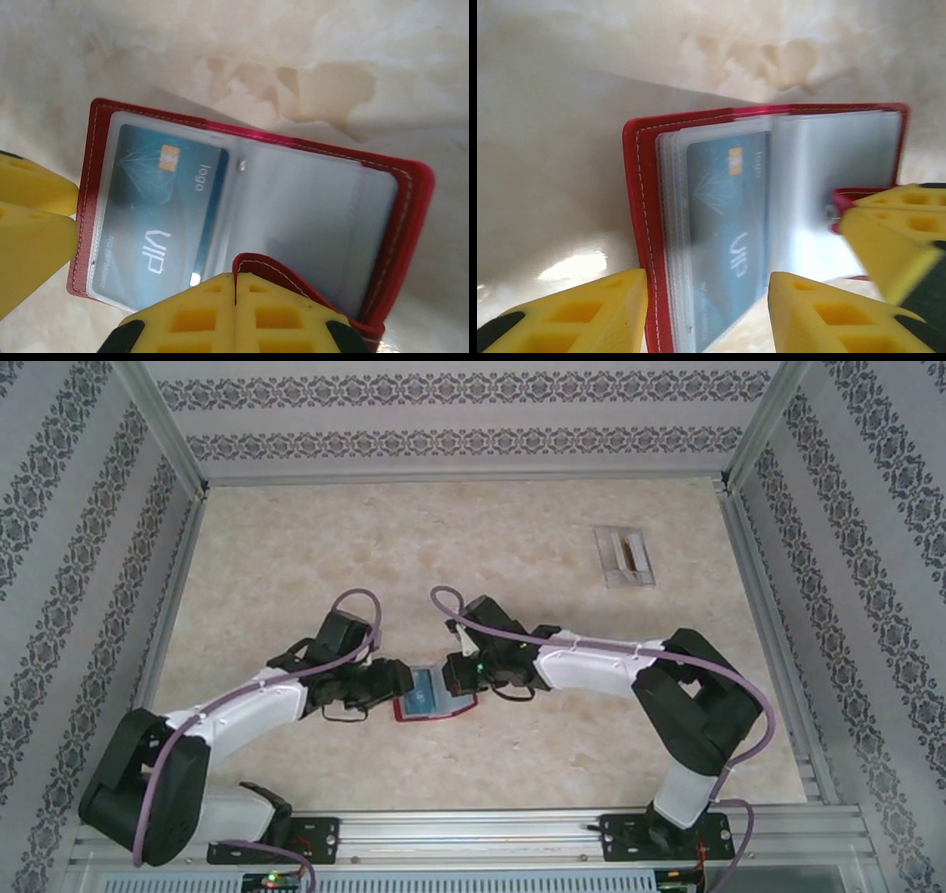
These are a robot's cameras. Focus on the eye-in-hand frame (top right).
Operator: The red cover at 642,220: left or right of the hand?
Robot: Hmm, left.
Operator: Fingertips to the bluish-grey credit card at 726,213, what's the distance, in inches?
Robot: Around 1.2 in, I'd say.
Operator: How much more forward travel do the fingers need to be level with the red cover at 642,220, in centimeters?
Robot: I'd say 0.5 cm.
